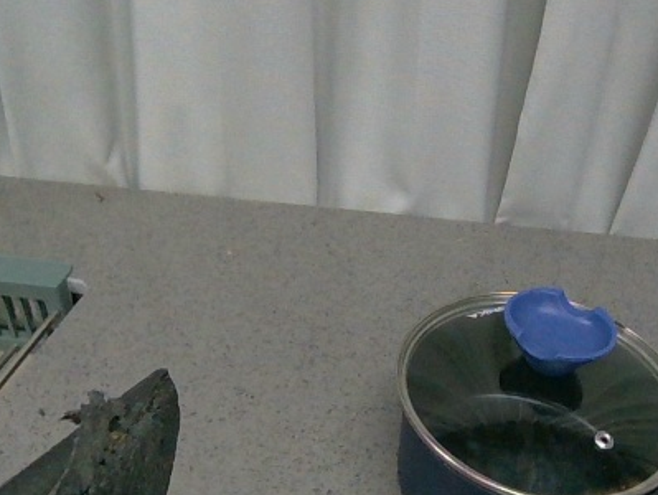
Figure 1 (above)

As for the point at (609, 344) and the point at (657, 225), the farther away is the point at (657, 225).
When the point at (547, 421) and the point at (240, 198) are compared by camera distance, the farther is the point at (240, 198).
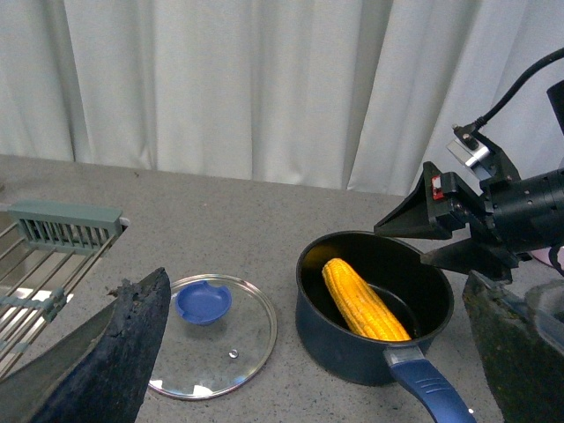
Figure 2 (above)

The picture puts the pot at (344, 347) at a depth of 33.9 cm.
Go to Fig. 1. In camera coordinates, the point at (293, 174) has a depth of 72.2 cm.
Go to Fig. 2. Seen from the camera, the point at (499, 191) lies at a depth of 27.6 cm.
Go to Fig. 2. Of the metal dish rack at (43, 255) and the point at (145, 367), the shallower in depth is the point at (145, 367).
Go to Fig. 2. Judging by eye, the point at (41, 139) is 73.6 cm from the camera.
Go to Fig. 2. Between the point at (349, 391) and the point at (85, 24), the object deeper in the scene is the point at (85, 24).
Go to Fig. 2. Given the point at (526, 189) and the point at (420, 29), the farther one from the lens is the point at (420, 29).
